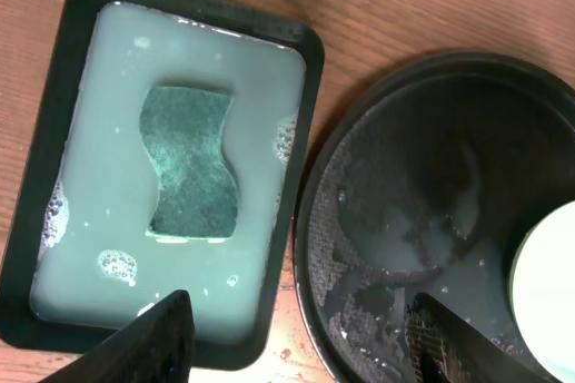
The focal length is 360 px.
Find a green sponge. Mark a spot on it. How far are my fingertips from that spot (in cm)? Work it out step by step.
Where the fingertips would meet: pixel (297, 311), depth ≈ 9.5 cm
Green sponge: pixel (182, 115), depth ≈ 28.3 cm
Forward = object depth − fingertip depth = 28.3 − 9.5 = 18.8 cm
Right of the fingertips ≈ -9.1 cm
Down from the fingertips ≈ -8.7 cm
Total distance = √(forward² + right² + down²) = √(18.8² + (-9.1)² + (-8.7)²) = 22.6 cm
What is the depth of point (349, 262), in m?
0.32
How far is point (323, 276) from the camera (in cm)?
31.7
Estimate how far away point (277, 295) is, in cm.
28.8
